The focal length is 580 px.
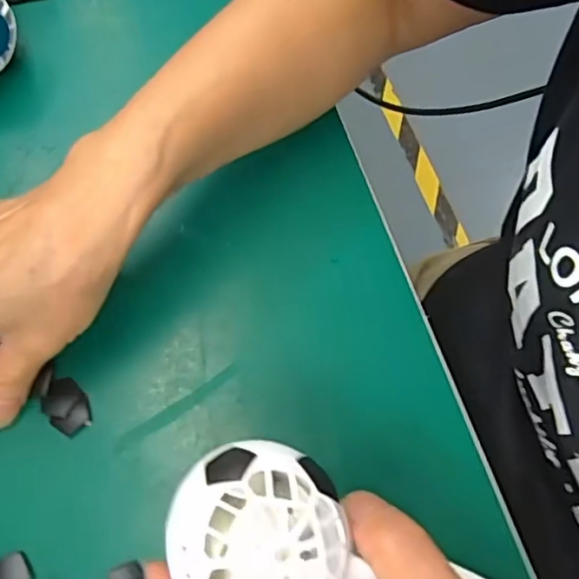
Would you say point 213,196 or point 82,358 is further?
point 213,196

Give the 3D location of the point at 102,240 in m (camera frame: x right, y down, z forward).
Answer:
(-0.075, -0.020, 0.226)

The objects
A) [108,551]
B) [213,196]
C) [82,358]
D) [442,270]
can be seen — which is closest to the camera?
[108,551]

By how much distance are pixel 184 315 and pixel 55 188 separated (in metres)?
0.093

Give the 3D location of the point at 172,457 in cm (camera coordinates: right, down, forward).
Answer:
(-5.4, 7.5, 26.9)

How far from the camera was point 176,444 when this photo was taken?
0.271 metres

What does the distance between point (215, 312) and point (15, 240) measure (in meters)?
0.107

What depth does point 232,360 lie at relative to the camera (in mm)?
284

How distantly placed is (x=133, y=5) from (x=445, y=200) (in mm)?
876

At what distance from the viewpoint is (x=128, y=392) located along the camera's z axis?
0.919ft

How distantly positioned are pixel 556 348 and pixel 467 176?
991mm

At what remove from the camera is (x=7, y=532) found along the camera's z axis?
0.254 m

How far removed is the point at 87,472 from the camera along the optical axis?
0.872 feet

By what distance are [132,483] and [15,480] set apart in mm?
54

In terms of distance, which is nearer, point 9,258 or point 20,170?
point 9,258

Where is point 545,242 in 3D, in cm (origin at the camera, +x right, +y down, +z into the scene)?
(8.8, -1.7, 21.3)

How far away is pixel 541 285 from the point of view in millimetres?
216

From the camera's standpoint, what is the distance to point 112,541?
0.257 metres

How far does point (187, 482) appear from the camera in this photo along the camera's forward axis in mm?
213

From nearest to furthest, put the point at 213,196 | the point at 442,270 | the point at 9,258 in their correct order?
the point at 9,258
the point at 213,196
the point at 442,270

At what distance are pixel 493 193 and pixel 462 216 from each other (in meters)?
0.070

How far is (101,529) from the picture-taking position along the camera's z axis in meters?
0.258

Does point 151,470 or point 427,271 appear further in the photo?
point 427,271
